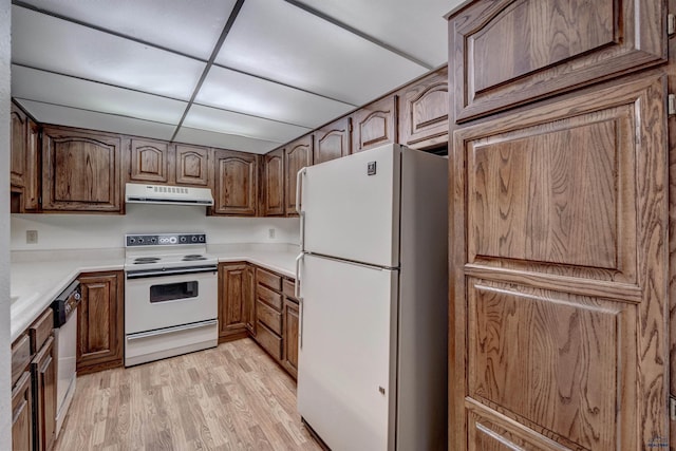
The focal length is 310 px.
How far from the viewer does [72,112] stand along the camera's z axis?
2.29 m

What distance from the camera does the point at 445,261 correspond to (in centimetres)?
145

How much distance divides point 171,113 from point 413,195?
2022mm

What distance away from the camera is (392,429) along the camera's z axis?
1.27 m

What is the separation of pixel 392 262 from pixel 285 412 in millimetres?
1498

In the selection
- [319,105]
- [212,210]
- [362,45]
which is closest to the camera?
[362,45]

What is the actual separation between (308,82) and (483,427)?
1844 millimetres

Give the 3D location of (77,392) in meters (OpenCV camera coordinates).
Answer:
(-1.93, 1.24, 2.27)

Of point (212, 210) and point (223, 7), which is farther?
point (212, 210)

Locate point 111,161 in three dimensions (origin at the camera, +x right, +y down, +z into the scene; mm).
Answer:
(-2120, -603, 2863)

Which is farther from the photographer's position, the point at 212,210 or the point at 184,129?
the point at 212,210

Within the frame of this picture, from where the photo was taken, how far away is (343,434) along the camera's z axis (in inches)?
59.9

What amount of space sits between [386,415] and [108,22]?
1.99 metres

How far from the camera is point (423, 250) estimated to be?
4.43 ft

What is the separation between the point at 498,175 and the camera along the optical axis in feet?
3.32

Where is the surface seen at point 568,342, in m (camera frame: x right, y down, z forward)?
(0.64, 0.33, 0.85)

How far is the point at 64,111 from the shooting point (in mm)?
2271

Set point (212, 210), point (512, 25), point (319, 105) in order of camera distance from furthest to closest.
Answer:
point (212, 210), point (319, 105), point (512, 25)

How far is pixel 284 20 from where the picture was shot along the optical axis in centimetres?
125

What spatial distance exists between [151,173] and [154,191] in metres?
0.22

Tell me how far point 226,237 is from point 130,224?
0.99 metres

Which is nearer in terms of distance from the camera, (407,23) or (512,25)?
(512,25)

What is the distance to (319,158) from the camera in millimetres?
2701
